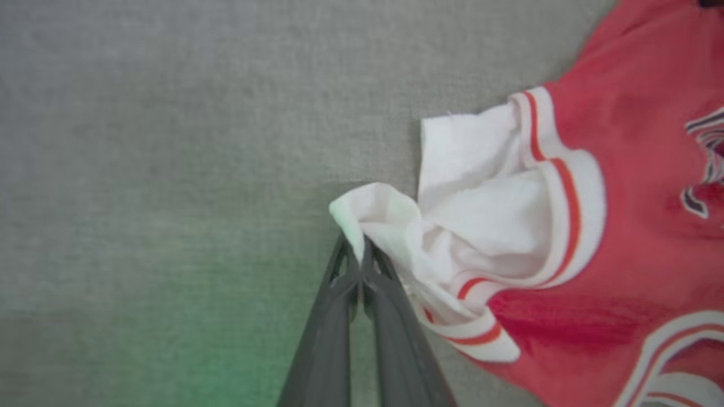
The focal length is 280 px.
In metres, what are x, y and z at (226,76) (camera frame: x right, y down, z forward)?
(-0.066, -0.060, 0.137)

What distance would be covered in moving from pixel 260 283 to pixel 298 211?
35 millimetres

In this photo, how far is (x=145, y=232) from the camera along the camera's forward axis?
0.117 meters

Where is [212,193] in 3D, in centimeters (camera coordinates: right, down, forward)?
(-6.5, -0.2, 12.3)

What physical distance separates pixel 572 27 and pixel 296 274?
24.0 centimetres

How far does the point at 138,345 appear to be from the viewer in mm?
110

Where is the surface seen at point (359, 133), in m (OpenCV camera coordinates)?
(0.000, -0.032, 0.138)

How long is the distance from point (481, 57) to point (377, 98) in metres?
0.073

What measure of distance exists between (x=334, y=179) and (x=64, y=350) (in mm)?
133

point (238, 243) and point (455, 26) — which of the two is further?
point (455, 26)

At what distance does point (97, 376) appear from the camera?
0.350 feet

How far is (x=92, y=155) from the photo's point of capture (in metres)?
0.121

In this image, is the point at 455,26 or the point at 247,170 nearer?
the point at 247,170

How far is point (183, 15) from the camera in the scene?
14.1 cm

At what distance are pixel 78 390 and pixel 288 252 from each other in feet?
0.330

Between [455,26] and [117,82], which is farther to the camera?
[455,26]

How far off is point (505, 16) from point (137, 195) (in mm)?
231

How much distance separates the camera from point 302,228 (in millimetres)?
125

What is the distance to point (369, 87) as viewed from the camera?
145mm

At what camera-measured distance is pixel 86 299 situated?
0.361ft

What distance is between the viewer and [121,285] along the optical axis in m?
0.113
